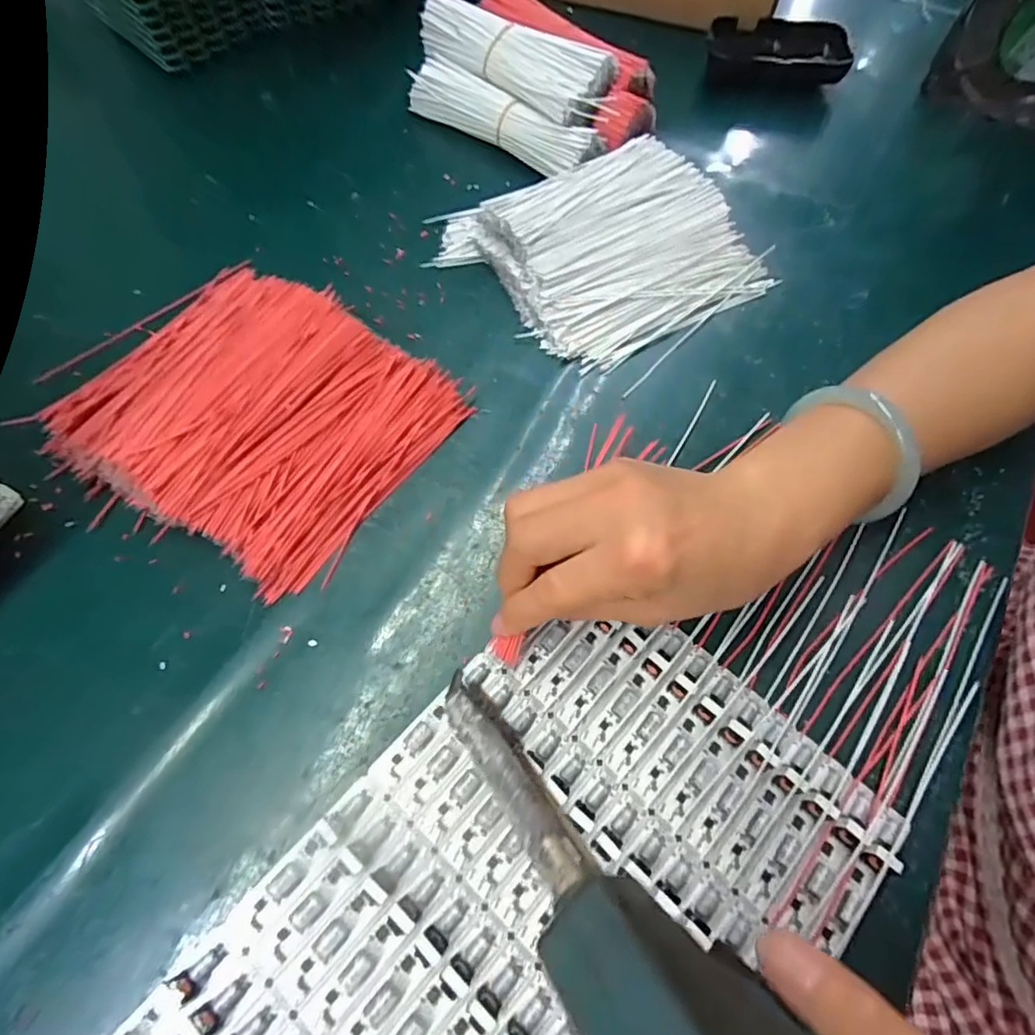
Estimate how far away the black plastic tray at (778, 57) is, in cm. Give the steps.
Endpoints: (706, 49), (853, 56)
Real size ≈ 11.6 cm
Size in the image = √((853 − 706)² + (56 − 49)²) = 147 px
Focal length ≈ 580 px
Depth = focal length × real size / size in the image = 580 × 11.6 / 147 = 45.8 cm
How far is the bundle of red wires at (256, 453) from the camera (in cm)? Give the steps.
Endpoints: (350, 313), (153, 519)
Real size ≈ 15.7 cm
Size in the image = √((350 − 153)² + (519 − 313)²) = 285 px
Depth = focal length × real size / size in the image = 580 × 15.7 / 285 = 32.0 cm
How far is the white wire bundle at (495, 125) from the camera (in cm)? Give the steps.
Endpoints: (408, 74), (593, 158)
Real size ≈ 14.8 cm
Size in the image = √((593 − 408)² + (158 − 74)²) = 203 px
Depth = focal length × real size / size in the image = 580 × 14.8 / 203 = 42.3 cm
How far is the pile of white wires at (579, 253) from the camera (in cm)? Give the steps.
Endpoints: (424, 264), (691, 161)
Real size ≈ 18.7 cm
Size in the image = √((691 − 424)² + (264 − 161)²) = 286 px
Depth = focal length × real size / size in the image = 580 × 18.7 / 286 = 37.9 cm
